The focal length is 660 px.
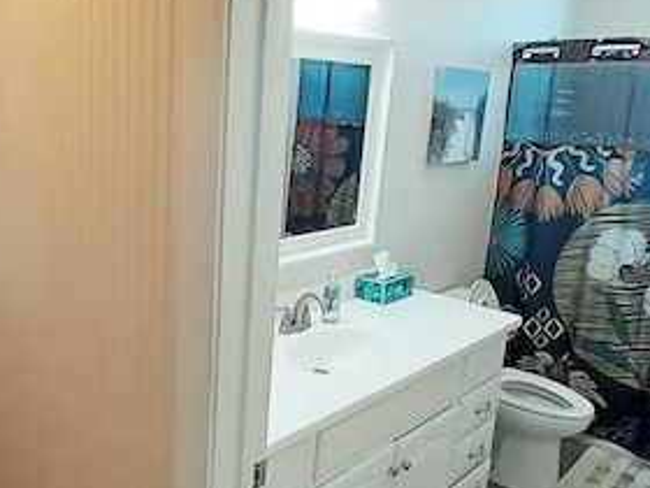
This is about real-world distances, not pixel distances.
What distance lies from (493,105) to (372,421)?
1.94m

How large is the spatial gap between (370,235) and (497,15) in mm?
1190

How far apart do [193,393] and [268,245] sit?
0.92 ft

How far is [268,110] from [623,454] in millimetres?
2966

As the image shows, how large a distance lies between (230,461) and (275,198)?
1.48 feet

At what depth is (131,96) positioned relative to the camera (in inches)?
45.4

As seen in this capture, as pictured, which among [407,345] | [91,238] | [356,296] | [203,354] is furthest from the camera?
[356,296]

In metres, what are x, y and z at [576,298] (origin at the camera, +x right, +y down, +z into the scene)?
(1.12, 0.27, 3.40)

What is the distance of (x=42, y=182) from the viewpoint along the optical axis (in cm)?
140

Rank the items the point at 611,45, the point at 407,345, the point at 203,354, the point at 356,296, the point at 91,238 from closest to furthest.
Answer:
1. the point at 203,354
2. the point at 91,238
3. the point at 407,345
4. the point at 356,296
5. the point at 611,45

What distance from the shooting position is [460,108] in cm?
301

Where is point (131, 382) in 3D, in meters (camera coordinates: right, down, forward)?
(-0.38, 0.27, 1.23)

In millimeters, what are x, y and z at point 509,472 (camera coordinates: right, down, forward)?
(729, 950, 2891)

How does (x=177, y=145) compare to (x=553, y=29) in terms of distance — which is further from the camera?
(x=553, y=29)

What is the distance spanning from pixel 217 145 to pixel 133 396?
541 millimetres

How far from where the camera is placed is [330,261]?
8.11 ft

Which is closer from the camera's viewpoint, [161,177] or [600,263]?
[161,177]

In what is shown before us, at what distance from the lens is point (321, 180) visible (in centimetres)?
240

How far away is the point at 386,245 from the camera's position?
277cm

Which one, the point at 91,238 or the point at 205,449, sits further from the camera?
the point at 91,238

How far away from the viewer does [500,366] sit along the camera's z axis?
255 centimetres

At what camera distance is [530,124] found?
3.40 m

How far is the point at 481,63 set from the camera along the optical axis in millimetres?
3105
